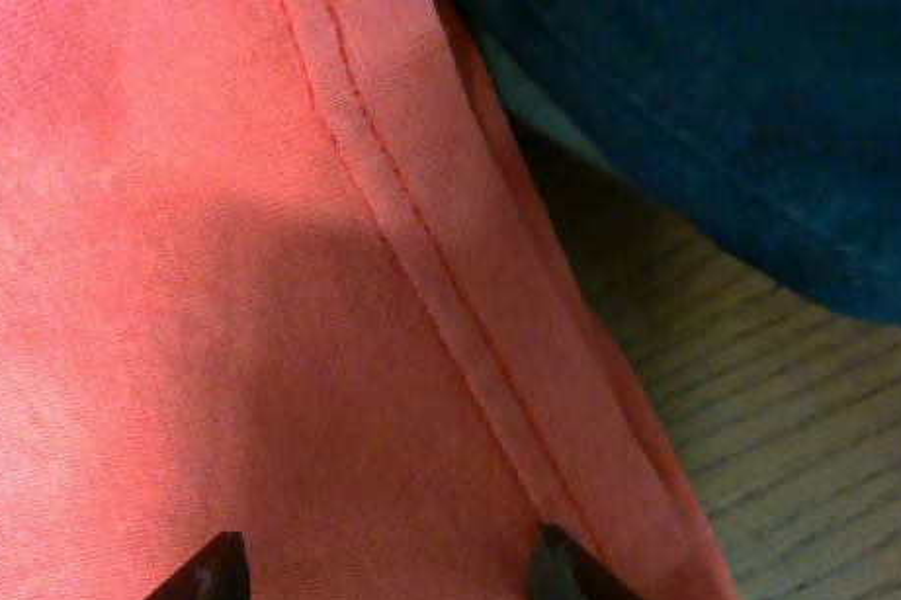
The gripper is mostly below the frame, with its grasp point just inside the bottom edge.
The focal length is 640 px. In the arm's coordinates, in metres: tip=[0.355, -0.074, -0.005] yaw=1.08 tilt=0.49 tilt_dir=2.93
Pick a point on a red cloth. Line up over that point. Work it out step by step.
Red cloth: at (178, 311)
Where the gripper would land: (390, 572)
Offset right in the image ≈ -0.034 m
Offset up in the image ≈ 0.041 m
Image right, in the arm's axes = (cos(yaw), sin(yaw)) = (cos(1.08), sin(1.08)) = (0.471, 0.882)
Image up, in the arm's axes = (-sin(yaw), cos(yaw)) = (-0.882, 0.471)
Move = offset right * image right + offset up * image up = -0.034 * (0.471, 0.882) + 0.041 * (-0.882, 0.471) = (-0.052, -0.011) m
Target = tip + move = (0.355, -0.074) + (-0.052, -0.011) = (0.303, -0.085) m
Distance to move = sqrt((-0.052)^2 + (-0.011)^2) = 0.053 m
Lined up before the move (within 0.02 m)? 0.053 >= 0.02, so no
